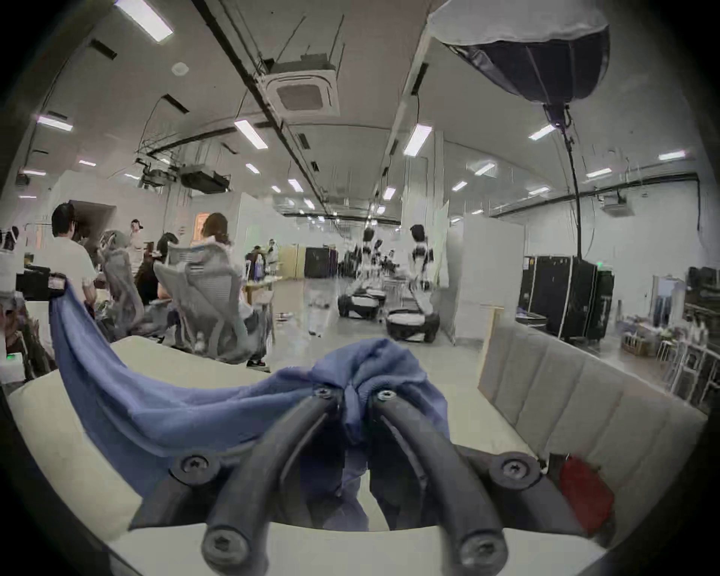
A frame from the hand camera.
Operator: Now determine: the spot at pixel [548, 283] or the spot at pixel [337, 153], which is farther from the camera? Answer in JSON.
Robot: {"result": "spot at pixel [337, 153]"}
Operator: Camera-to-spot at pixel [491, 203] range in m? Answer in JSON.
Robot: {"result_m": 6.03}
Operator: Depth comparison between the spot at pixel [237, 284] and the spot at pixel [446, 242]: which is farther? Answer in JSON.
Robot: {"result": "spot at pixel [446, 242]"}
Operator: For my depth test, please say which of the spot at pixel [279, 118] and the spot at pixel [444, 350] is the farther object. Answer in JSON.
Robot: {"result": "spot at pixel [279, 118]"}
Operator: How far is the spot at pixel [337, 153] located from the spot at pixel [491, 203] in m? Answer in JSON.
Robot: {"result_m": 5.39}
